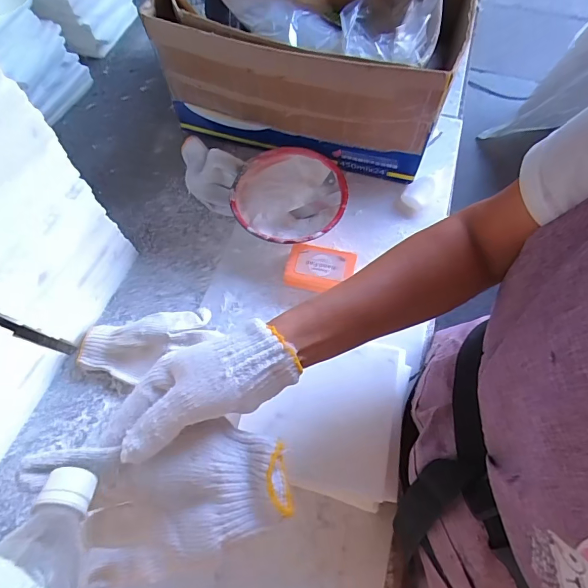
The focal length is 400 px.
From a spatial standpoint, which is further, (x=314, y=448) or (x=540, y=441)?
(x=314, y=448)

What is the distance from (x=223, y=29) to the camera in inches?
18.57

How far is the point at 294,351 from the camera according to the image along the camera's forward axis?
29.3 cm

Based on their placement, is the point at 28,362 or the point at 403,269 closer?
the point at 403,269

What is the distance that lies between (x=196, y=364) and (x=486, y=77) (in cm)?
189.6

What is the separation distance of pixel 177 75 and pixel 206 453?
0.507 m

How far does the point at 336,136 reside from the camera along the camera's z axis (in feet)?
1.846

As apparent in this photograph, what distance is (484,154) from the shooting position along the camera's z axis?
1466 millimetres

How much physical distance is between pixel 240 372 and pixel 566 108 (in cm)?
146.5

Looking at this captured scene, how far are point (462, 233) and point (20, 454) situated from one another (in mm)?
553

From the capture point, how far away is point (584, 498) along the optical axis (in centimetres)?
18.2

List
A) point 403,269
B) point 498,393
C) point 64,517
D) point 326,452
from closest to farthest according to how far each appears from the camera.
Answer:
point 64,517 < point 498,393 < point 403,269 < point 326,452

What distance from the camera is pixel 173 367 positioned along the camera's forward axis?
0.298m

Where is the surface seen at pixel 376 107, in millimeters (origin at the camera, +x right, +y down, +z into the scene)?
(108, -242, 490)

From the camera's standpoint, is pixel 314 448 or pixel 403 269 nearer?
pixel 403 269

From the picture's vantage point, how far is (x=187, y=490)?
29.1 centimetres

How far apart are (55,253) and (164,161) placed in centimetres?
29.1

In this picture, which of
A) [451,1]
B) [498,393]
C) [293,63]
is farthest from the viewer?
[451,1]

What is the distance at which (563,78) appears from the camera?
4.029ft

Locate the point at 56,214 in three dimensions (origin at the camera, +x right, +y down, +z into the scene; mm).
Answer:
(-252, -87, 433)

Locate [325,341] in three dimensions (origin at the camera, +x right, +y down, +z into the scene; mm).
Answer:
(25, 36, 308)

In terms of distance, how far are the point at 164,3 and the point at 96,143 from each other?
11.11 inches

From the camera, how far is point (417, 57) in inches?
17.74
